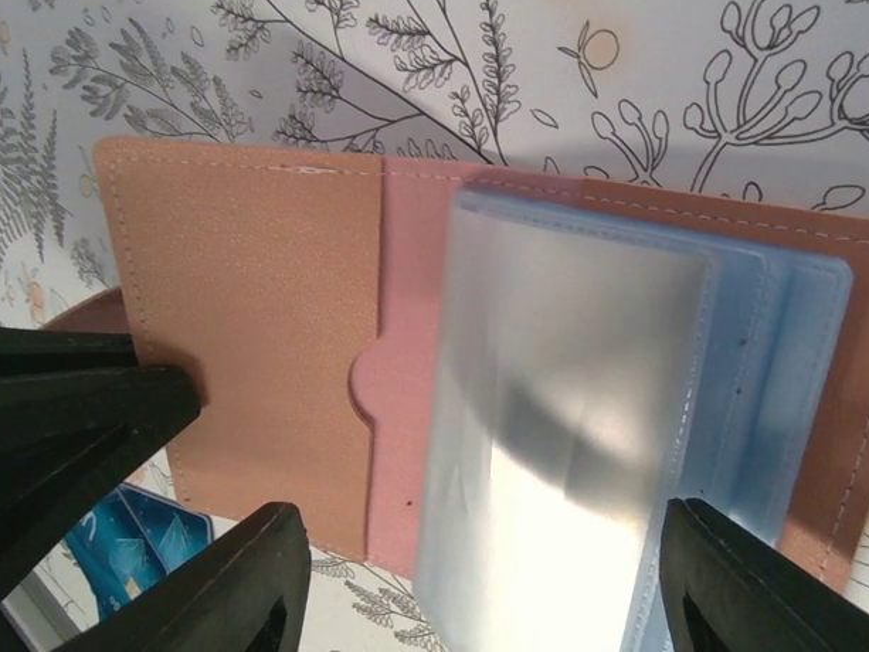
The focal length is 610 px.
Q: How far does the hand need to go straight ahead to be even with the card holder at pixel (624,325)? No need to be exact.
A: About 1 cm, forward only.
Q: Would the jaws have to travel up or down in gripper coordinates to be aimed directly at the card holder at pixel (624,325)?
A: It's up.
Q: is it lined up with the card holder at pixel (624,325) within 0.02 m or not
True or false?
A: False
